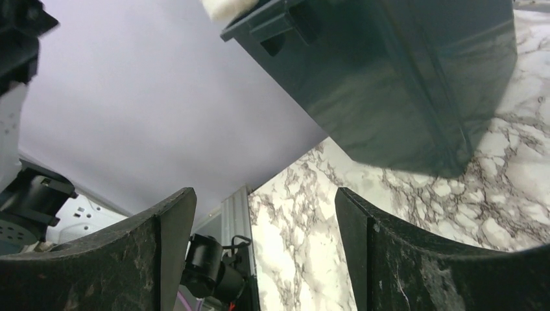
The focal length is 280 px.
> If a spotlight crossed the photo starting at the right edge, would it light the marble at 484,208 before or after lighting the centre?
before
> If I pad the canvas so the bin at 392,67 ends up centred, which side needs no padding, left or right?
left
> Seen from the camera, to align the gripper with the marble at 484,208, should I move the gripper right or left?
right
